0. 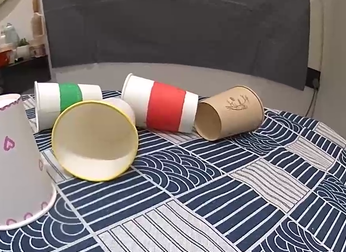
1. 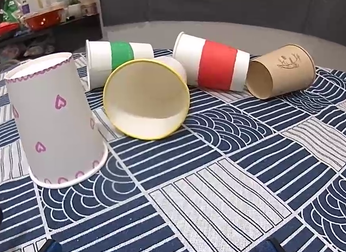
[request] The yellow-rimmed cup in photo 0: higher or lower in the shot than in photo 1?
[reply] lower
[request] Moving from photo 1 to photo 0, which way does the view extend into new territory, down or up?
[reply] up
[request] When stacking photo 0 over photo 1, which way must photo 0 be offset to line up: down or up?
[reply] up
